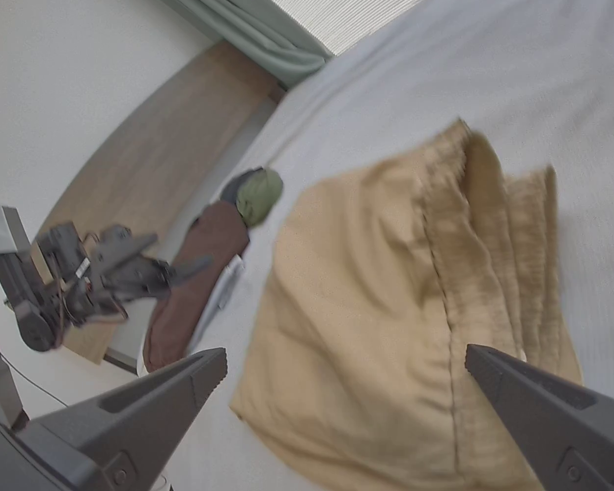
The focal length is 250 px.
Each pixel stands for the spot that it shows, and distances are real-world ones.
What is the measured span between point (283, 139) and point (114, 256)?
0.537 m

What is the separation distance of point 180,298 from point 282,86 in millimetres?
1245

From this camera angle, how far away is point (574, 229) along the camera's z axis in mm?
90

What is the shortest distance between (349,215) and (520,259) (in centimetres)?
12.3

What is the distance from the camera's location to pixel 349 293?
0.528 feet

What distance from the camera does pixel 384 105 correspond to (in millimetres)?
329

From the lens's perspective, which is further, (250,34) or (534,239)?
(250,34)

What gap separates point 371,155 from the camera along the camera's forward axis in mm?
285

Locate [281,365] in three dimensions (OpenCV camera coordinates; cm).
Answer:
(-1.8, 8.1, 16.6)

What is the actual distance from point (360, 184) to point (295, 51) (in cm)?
118.8

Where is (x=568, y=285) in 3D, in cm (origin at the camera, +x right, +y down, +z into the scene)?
(12.5, 2.3, 8.4)

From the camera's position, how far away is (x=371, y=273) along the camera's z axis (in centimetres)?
16.0

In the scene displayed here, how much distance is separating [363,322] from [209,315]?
350 millimetres

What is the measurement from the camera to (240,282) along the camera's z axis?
1.311ft

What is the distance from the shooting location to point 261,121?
117.1 cm

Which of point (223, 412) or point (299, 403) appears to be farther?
point (223, 412)

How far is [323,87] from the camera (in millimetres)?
700

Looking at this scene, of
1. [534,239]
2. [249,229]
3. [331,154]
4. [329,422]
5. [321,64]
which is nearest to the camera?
[534,239]

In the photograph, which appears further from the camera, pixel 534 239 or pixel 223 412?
pixel 223 412

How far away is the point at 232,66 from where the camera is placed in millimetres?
1092

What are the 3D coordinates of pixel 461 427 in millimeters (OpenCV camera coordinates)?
(53, 68, 71)

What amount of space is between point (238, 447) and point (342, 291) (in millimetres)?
189

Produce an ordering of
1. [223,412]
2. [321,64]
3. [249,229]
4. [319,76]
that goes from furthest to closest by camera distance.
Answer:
[321,64]
[319,76]
[249,229]
[223,412]
